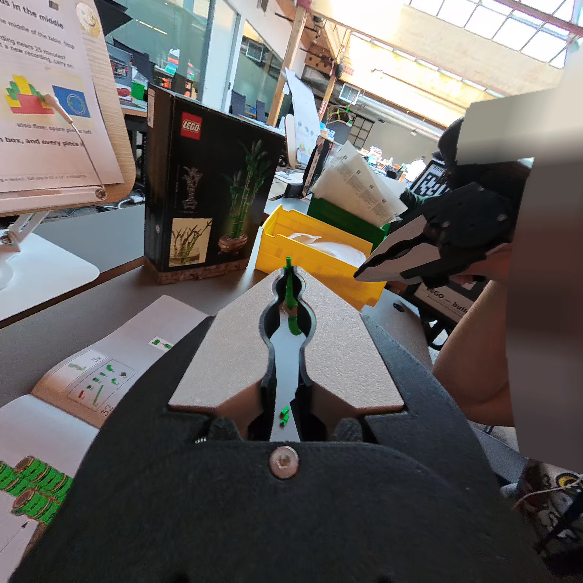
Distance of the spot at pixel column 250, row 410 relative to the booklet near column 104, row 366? 27.8 centimeters
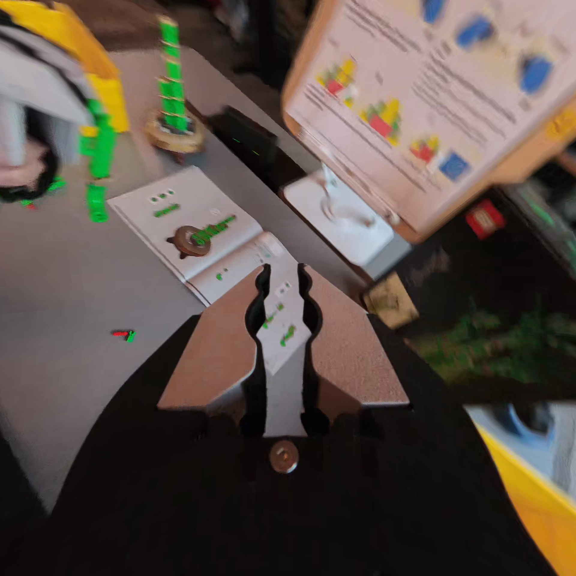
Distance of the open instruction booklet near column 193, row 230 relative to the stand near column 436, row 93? 38.8 centimeters
